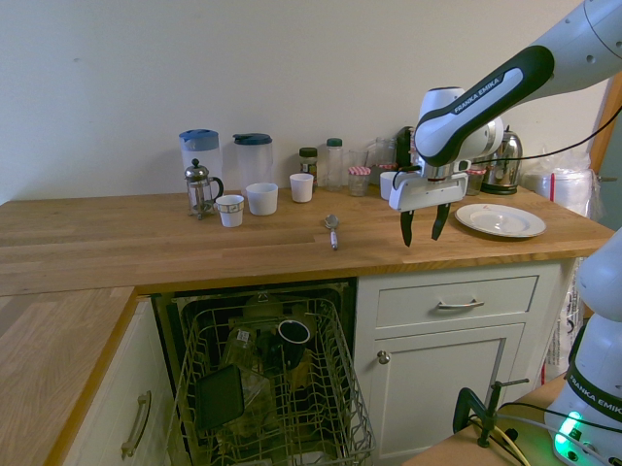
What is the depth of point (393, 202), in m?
0.848
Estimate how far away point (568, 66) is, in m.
0.539
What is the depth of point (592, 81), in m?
0.554
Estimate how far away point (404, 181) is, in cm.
82.4
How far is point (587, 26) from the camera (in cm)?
51.3
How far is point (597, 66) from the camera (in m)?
0.529
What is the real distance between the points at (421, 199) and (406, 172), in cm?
7.4
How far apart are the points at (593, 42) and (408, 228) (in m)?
0.471
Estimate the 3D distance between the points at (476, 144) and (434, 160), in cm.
8.2
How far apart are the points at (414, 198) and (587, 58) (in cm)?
39.2
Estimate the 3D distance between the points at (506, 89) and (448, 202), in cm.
35.1
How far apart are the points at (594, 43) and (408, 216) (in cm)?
44.6
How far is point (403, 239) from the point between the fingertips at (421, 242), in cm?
5.1
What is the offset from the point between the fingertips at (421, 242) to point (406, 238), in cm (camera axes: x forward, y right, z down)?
-3.3, -4.3, -1.0
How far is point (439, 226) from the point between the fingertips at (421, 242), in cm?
5.7
